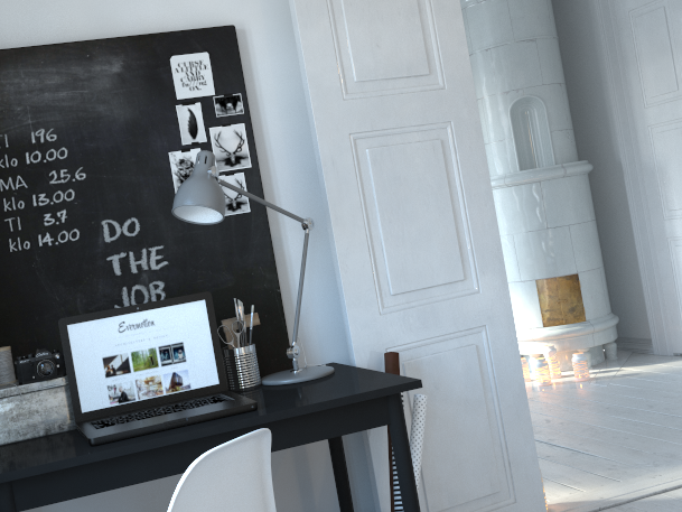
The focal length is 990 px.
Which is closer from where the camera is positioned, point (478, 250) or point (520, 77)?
point (478, 250)

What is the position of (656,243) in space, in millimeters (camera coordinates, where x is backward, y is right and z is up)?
(-6607, 2023, 81)

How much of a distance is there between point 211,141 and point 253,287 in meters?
0.50

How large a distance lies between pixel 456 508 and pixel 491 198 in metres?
1.07

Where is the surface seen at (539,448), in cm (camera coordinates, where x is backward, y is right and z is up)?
(-480, 93, -91)

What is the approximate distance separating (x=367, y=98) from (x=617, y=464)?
204cm

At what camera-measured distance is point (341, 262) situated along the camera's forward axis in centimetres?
323

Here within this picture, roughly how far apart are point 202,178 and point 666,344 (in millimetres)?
4728

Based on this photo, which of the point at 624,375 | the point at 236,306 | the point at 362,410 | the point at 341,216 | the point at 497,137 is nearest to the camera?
the point at 362,410

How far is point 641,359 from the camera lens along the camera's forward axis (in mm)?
6716

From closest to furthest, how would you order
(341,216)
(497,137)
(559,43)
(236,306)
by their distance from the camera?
1. (236,306)
2. (341,216)
3. (497,137)
4. (559,43)

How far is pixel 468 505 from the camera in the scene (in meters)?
3.44

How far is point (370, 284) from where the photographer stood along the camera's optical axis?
3.28 metres

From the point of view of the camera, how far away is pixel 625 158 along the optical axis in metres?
6.73

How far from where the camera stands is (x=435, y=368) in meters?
3.39

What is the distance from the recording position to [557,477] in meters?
4.28

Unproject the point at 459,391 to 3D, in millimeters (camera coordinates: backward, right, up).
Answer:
(-3440, 401, -461)

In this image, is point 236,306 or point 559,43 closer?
point 236,306

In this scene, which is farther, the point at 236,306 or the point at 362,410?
the point at 236,306

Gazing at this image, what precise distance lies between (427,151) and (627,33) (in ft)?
11.8

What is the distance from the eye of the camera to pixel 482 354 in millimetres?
3505

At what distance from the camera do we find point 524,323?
669 centimetres

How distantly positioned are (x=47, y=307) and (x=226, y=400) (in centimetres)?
71
